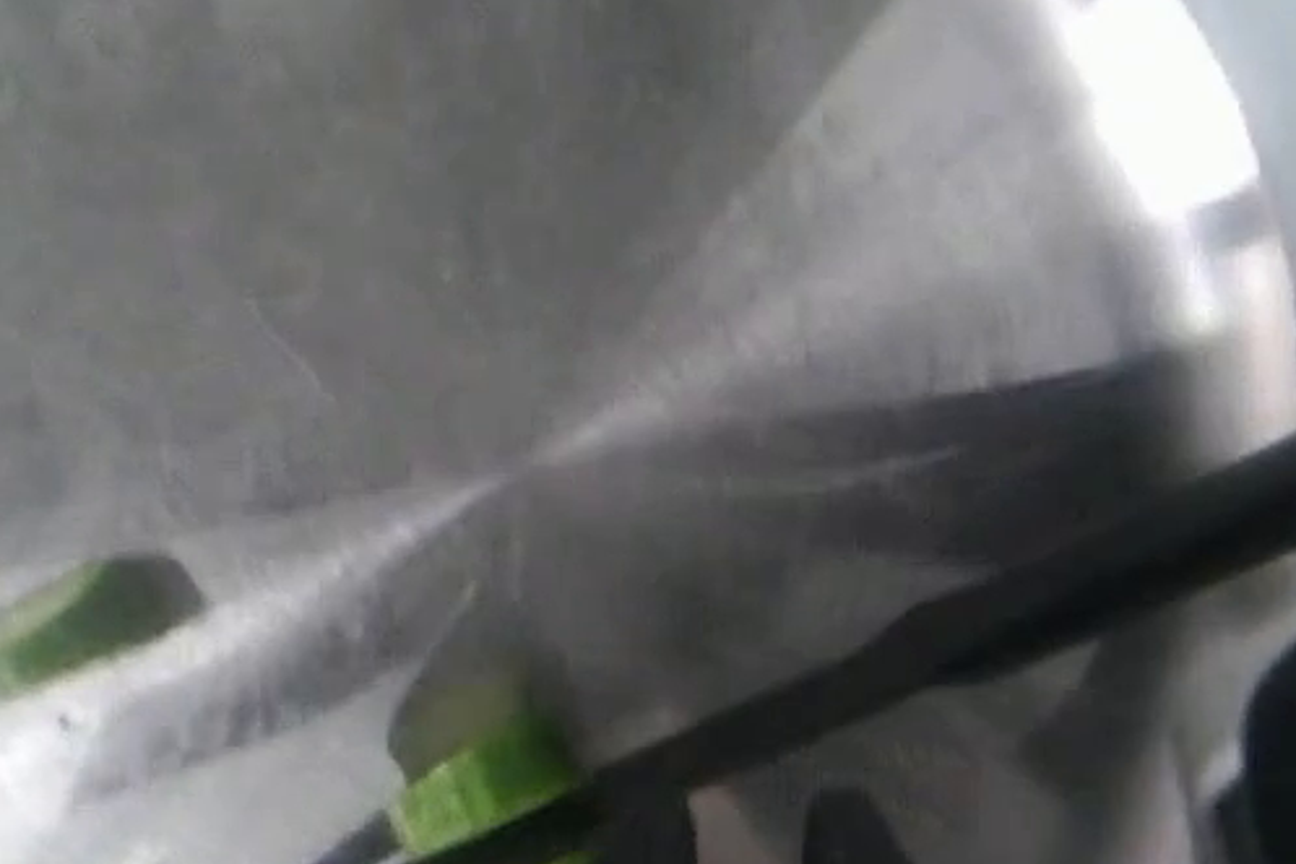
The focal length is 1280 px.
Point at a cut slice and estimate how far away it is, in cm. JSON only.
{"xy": [63, 631], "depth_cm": 16.1}
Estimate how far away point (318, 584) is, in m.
0.171
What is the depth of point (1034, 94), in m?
0.205
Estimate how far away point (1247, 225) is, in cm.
22.2
